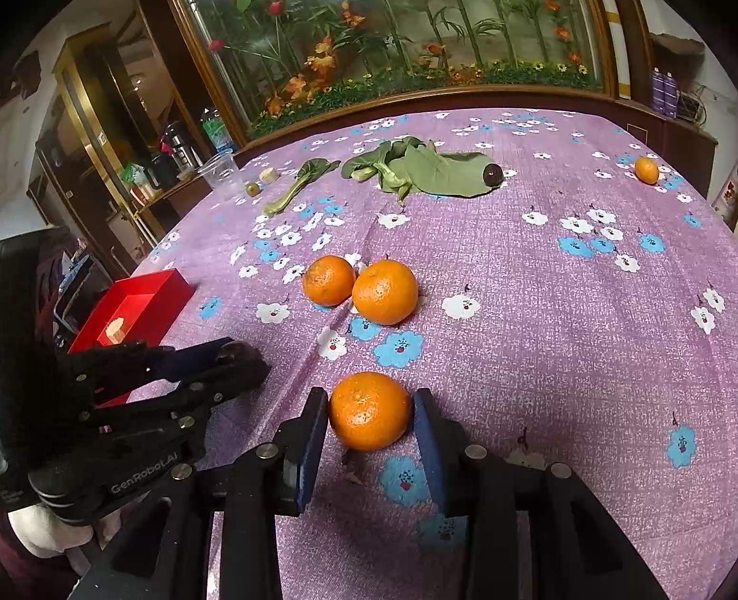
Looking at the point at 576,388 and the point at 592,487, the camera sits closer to the point at 592,487.
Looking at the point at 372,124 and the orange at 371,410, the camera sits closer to the orange at 371,410.
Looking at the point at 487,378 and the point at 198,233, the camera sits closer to the point at 487,378.
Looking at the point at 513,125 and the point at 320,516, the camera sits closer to the point at 320,516.
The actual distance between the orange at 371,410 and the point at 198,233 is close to forty-four centimetres.
